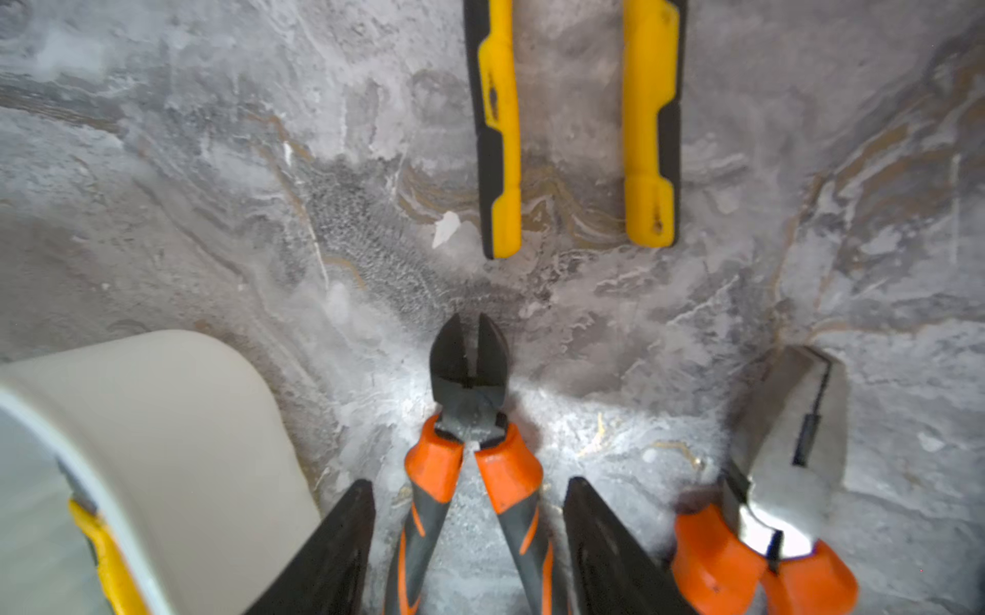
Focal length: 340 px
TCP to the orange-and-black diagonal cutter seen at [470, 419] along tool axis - 2.4 centimeters
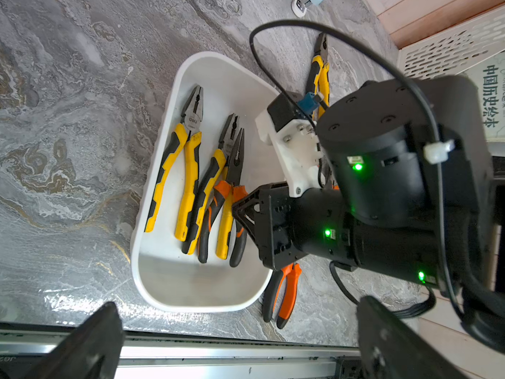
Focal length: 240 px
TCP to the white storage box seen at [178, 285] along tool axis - 12.0 centimeters
